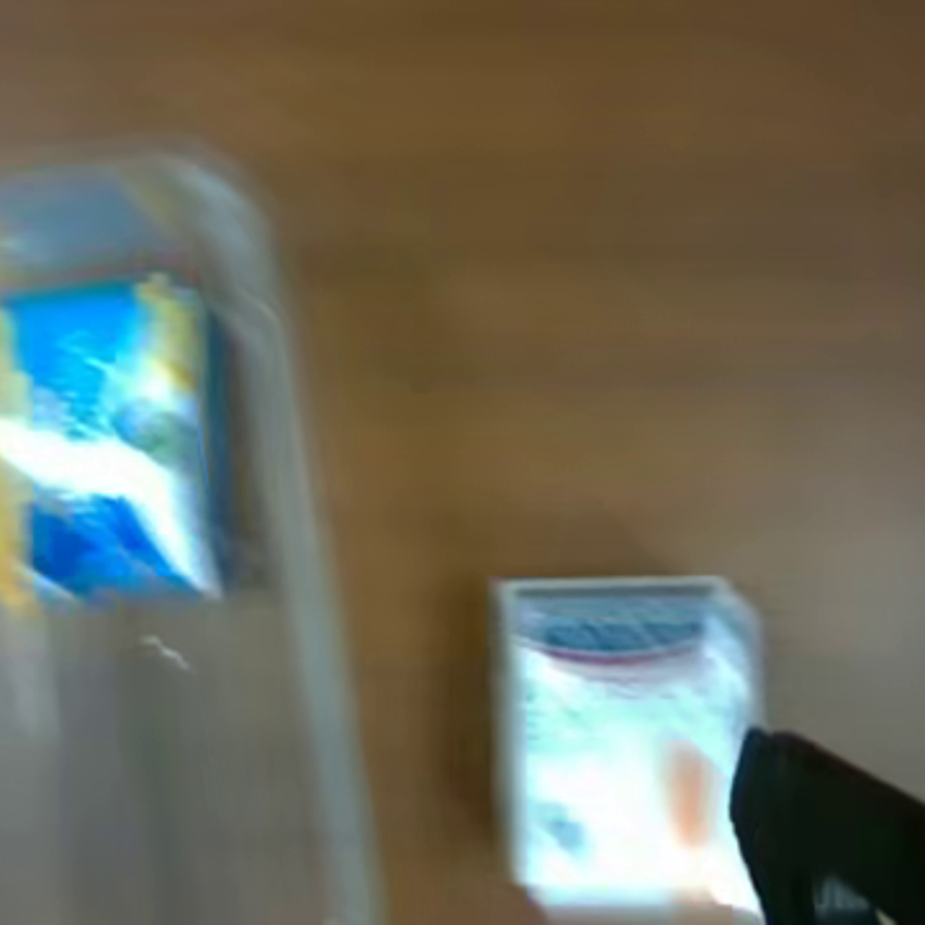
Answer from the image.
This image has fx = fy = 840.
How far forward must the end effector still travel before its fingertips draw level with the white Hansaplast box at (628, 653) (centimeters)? About 16.6 cm.
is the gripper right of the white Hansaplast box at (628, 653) No.
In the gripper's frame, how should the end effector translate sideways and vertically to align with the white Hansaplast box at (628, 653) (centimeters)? Right: 9.5 cm, then down: 11.2 cm.
